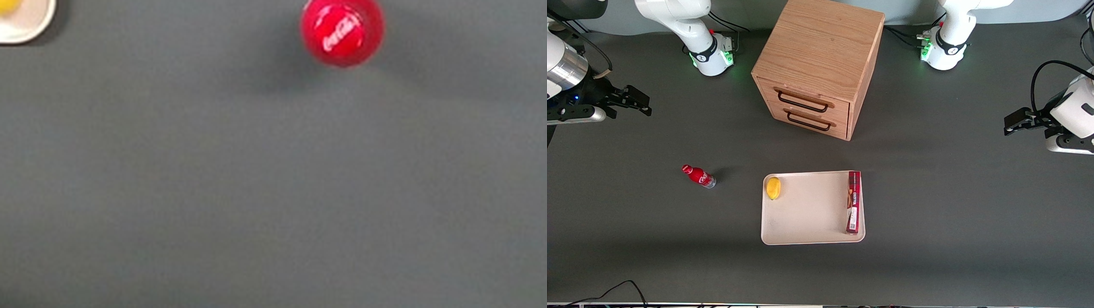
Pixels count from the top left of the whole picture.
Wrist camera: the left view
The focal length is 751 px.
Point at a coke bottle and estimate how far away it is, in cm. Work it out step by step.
Location: (342, 26)
Endpoints: (301, 26), (384, 26)
Size in pixels = 384 - 301 = 83 px
True size ~ 5.2 cm
Depth = focal length * true size / size in pixels = 751 * 5.2 / 83 = 47.1 cm
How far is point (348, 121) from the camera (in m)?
0.577
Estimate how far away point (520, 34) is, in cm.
56.5
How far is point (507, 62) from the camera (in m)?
0.568
